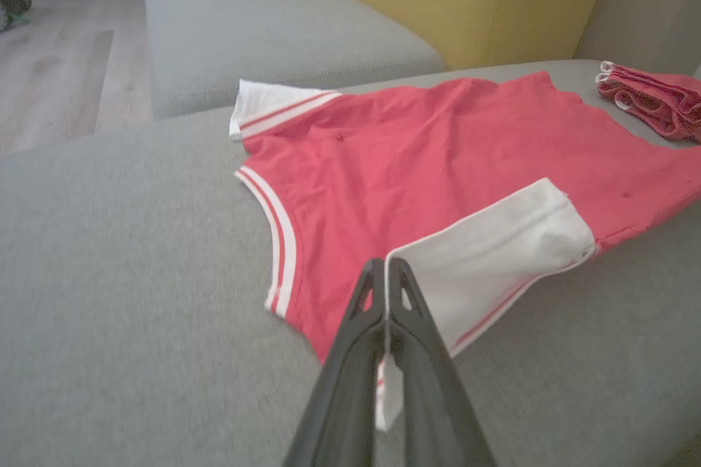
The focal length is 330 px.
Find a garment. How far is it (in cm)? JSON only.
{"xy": [670, 99], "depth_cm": 37.6}
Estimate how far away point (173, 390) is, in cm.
17.6
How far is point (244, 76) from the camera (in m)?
0.534
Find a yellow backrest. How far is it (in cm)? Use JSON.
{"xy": [490, 24], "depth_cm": 63.5}
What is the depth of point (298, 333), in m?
0.201
